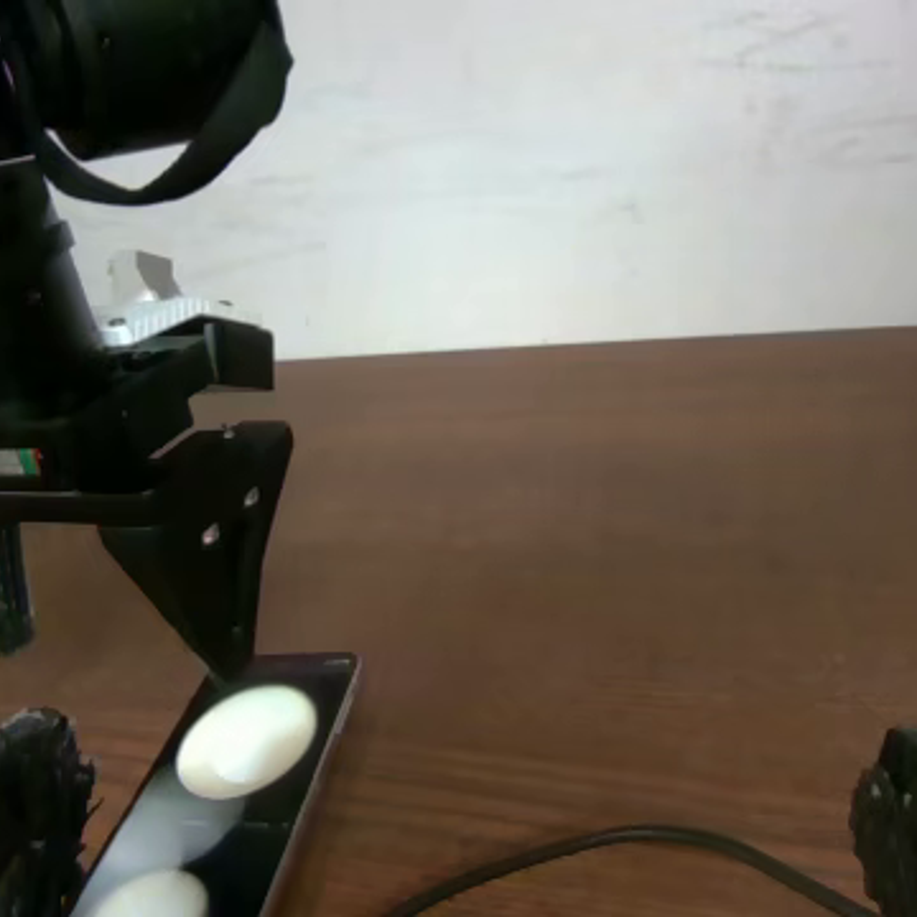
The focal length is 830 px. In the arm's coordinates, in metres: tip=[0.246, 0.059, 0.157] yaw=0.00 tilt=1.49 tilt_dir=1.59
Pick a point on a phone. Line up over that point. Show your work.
Phone: pixel (215, 844)
Spot straight below the gripper: below the image
Gap right in the image ≈ -0.123 m
Gap up in the image ≈ 0.115 m
Image right, in the arm's axes = (cos(yaw), sin(yaw)) = (cos(0.00), sin(0.00)) = (1.000, 0.000)
Image up, in the arm's axes = (-sin(yaw), cos(yaw)) = (0.000, 1.000)
Move = gap right × image right + gap up × image up = -0.123 × (1.000, 0.000) + 0.115 × (0.000, 1.000) = (-0.123, 0.115) m
Goal = tip + move = (0.246, 0.059) + (-0.123, 0.115) = (0.123, 0.174) m
Distance to move = √((-0.123)² + 0.115²) = 0.168 m
Lined up already (within 0.02 m)? 0.168 ≥ 0.02, so no
